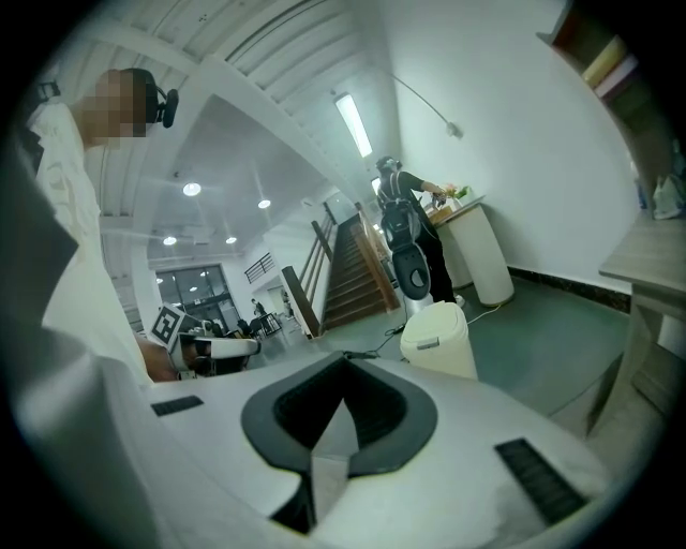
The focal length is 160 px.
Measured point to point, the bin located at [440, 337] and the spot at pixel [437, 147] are 1.9m apart.
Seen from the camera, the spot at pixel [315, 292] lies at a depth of 3.2m.
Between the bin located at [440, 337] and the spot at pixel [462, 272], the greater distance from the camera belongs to the spot at pixel [462, 272].
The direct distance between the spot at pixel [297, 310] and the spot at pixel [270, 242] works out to 1.3m.
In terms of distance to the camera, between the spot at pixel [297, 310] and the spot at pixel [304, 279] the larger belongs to the spot at pixel [304, 279].
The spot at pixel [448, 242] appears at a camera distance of 1.6m.
